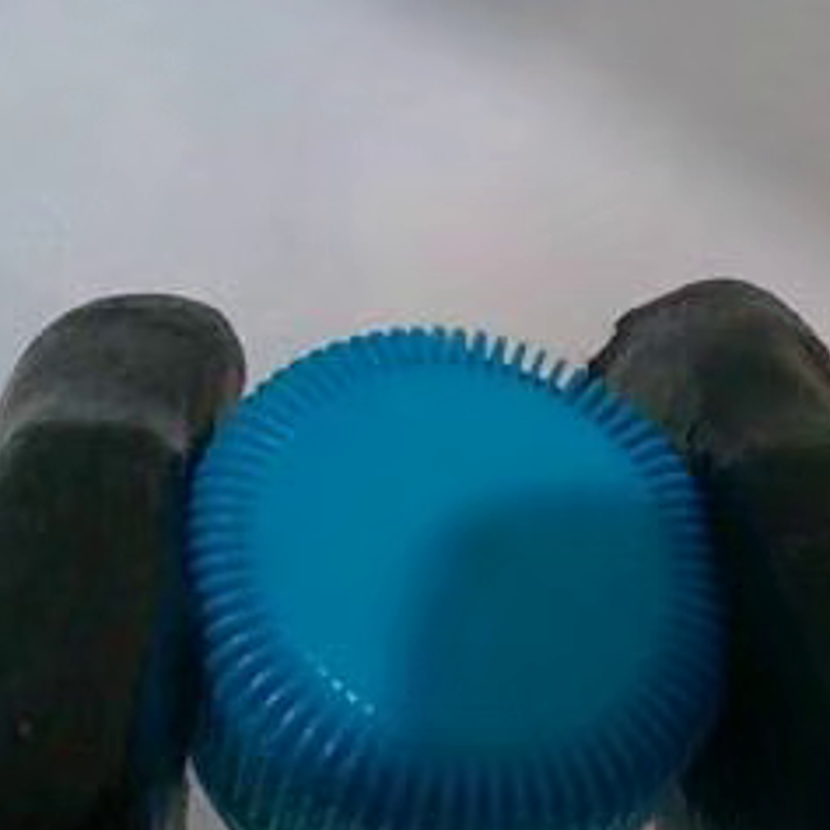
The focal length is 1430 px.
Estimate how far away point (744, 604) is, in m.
0.071
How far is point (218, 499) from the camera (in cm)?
7.4
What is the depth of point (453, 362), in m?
0.081
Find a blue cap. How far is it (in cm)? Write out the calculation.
Location: (453, 579)
Edge pixels: (200, 638), (718, 620)
Size in pixels = sqrt((718 - 200)^2 + (638 - 620)^2) = 518 px
Real size ≈ 2.6 cm
Depth = focal length * real size / size in pixels = 1430 * 2.6 / 518 = 7.2 cm
